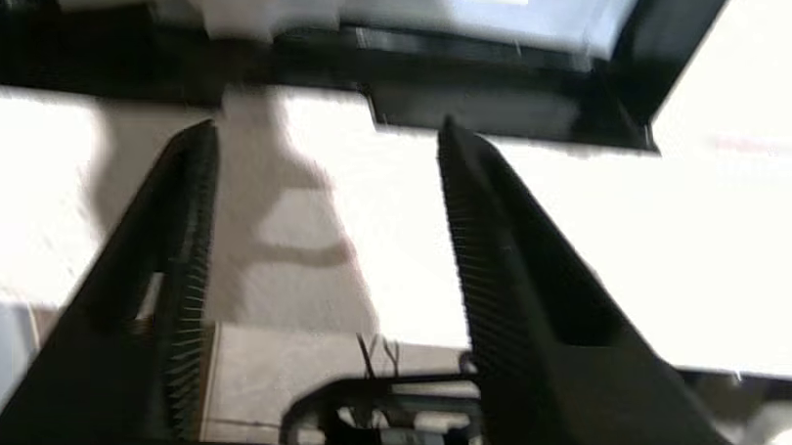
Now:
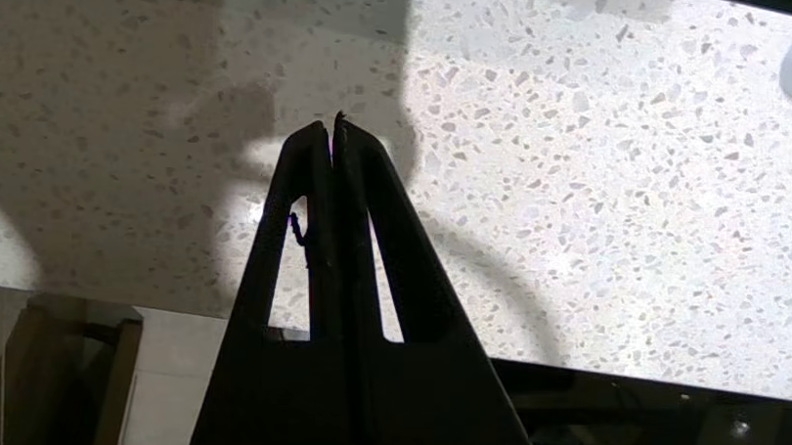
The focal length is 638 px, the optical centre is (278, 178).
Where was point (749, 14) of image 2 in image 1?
hidden
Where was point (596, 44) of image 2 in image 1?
hidden
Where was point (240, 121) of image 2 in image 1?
[246, 199]
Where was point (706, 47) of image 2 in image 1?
hidden
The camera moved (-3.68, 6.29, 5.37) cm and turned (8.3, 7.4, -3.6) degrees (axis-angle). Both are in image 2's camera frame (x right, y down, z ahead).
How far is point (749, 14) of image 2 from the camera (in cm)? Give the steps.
Same point in image 1: hidden, so can't triangulate
Depth ~ 19.0 cm
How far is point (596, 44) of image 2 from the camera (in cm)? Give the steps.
Same point in image 1: hidden, so can't triangulate
Depth ~ 19.3 cm
